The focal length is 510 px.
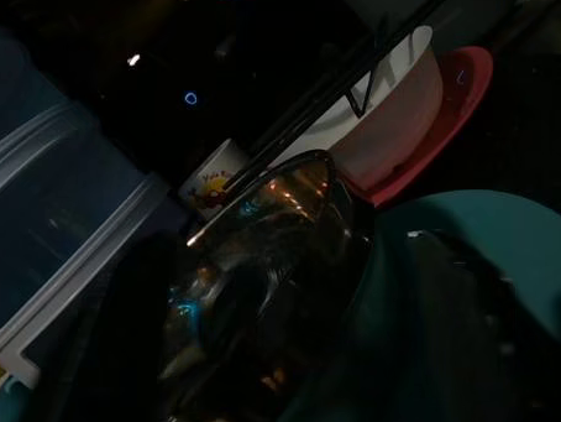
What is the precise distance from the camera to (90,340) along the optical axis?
0.072m

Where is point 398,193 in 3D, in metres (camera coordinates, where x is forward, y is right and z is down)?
(0.311, 0.073, -0.011)

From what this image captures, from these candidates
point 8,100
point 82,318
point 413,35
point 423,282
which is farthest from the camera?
point 8,100

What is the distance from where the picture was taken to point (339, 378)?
5.23 inches

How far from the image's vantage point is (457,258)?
8.7 centimetres

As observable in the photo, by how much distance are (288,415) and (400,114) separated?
0.723 ft

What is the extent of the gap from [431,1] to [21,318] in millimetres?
409

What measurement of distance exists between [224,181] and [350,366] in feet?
1.332

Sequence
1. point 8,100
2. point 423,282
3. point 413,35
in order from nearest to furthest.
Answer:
point 423,282 → point 413,35 → point 8,100

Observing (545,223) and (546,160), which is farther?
(546,160)

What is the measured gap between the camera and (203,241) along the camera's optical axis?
24.7 cm

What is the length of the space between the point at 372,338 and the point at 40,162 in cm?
37.4

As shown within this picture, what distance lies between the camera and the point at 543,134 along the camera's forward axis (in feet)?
0.808

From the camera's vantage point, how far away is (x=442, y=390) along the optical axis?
0.087 meters

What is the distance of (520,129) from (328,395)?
0.198 metres

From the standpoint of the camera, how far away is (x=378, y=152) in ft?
1.034

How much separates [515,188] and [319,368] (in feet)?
0.484

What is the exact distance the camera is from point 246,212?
24.0cm

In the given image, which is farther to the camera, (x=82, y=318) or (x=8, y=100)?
(x=8, y=100)

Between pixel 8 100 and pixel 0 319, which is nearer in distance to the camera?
pixel 0 319

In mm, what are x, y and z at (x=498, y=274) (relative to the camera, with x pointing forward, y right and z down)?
(86, 37, 10)

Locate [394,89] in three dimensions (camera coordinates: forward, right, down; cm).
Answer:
(29.7, 6.8, -7.2)

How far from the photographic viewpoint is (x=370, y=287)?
0.481ft
